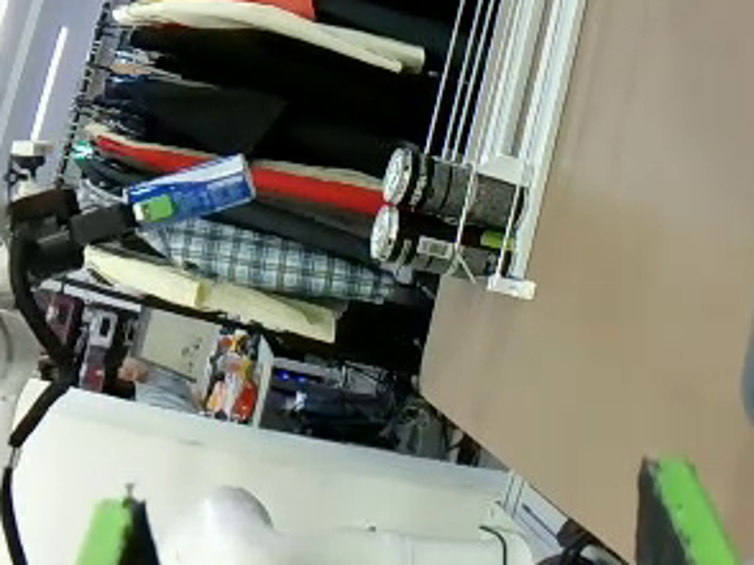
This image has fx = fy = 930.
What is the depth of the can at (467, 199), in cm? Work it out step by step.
Real size ≈ 13.5 cm
Edges: (386, 169), (513, 216)
Size in the image = sqrt((513 - 386)^2 + (216 - 169)^2) = 135 px
Distance from the camera = focal length * real size / size in the image = 930 * 13.5 / 135 = 93.0 cm
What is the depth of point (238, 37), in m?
1.479
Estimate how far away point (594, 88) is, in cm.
86.1
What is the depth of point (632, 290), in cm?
70.9
